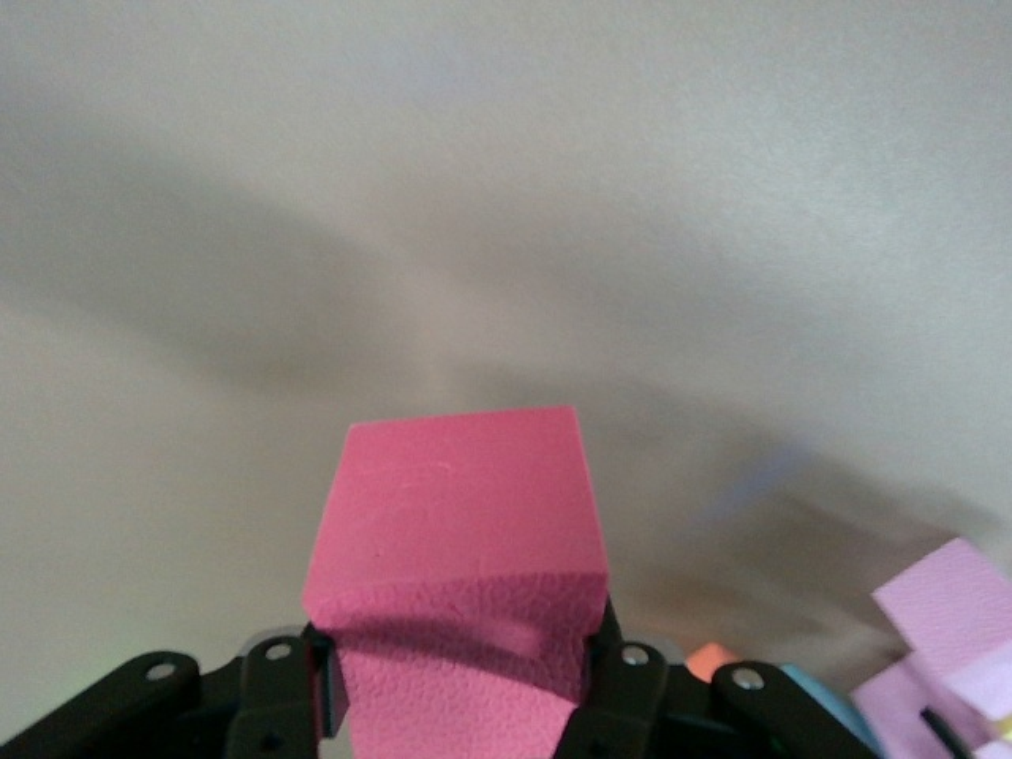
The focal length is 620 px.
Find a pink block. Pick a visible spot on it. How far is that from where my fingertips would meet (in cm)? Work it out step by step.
Where the fingertips would meet: at (472, 617), depth ≈ 16.4 cm
Pink block: at (459, 577), depth ≈ 12.1 cm
Ahead = object depth − fingertip depth = 12.1 − 16.4 = -4.3 cm
Right of the fingertips ≈ 0.0 cm
Down from the fingertips ≈ -2.4 cm
Distance = √(ahead² + right² + down²) = √((-4.3)² + 0.0² + (-2.4)²) = 4.9 cm
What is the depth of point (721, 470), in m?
0.317
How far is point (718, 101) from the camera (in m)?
0.230
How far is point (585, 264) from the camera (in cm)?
25.8
